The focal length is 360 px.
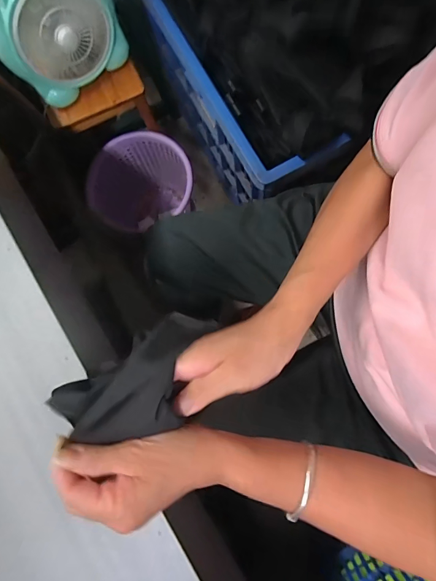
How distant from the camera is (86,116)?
778 millimetres

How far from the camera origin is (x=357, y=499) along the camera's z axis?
0.29m

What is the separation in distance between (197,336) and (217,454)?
94 mm

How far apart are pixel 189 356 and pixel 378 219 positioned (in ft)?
0.70

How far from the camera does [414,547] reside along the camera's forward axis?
0.28 metres

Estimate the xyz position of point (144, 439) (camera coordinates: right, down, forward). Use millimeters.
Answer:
(-57, 116, 289)

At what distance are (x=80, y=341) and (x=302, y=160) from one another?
0.49m

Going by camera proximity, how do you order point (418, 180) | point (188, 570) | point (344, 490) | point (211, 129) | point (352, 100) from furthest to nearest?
point (211, 129) > point (352, 100) > point (188, 570) > point (344, 490) > point (418, 180)

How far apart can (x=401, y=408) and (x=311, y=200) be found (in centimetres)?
28.7

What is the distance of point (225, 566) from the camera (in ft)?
1.47

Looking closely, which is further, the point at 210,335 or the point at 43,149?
the point at 43,149

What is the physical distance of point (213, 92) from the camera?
2.315 ft

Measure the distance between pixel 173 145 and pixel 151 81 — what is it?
0.34 m

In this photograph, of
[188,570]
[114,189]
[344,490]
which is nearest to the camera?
[344,490]

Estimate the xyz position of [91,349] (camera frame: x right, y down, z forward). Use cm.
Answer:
(-17.2, 7.9, 49.8)

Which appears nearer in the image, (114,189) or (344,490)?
(344,490)

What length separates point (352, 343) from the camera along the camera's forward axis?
40.8 cm

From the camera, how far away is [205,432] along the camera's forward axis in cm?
30.0

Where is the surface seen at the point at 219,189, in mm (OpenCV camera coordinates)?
(8, -359, 1239)

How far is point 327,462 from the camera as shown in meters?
0.31

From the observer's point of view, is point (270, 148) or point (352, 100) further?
point (270, 148)

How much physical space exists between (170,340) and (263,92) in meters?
0.54

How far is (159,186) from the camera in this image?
1.16m
